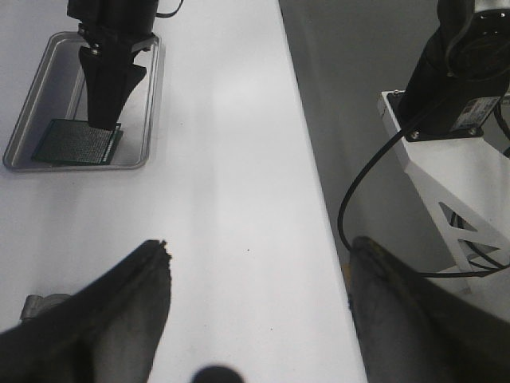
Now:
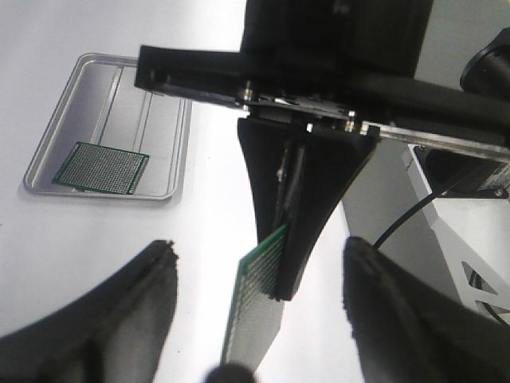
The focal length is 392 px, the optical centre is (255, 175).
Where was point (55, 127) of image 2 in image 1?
[31, 107]
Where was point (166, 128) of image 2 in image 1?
[139, 98]
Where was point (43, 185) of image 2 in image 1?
[22, 163]
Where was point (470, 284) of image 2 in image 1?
[451, 224]
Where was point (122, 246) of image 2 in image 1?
[100, 212]
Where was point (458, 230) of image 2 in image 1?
[432, 172]
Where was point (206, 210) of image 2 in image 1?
[180, 173]
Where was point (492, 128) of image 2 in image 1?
moved
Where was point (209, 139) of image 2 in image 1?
[181, 105]
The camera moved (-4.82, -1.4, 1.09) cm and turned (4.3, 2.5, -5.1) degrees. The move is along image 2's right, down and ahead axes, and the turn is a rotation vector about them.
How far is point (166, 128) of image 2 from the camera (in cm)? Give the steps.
Match in image 1: (139, 98)
Lens distortion: small
Without the rotation = (139, 98) rotated by (-4.3, -2.5, 5.1) degrees = (128, 117)
Parallax in x = 128 - 166 = -38 px
Pixels from centre = 128 - 255 = -127 px
Depth = (focal length * move right - pixels from centre * move ahead) / parallax = (392 * (-4.82) - (-127) * 1.09) / (-38) = (-1889.44 - (-138.43)) / (-38) = -1751.01 / (-38) = 46.1 cm
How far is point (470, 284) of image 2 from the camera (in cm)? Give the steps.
Match in image 1: (451, 224)
Lens distortion: small
Without the rotation = (451, 224) rotated by (-4.3, -2.5, 5.1) degrees = (426, 269)
Parallax in x = 426 - 470 = -44 px
Pixels from centre = 426 - 255 = 171 px
Depth = (focal length * move right - pixels from centre * move ahead) / parallax = (392 * (-4.82) - 171 * 1.09) / (-44) = (-1889.44 - 186.39) / (-44) = -2075.83 / (-44) = 47.2 cm
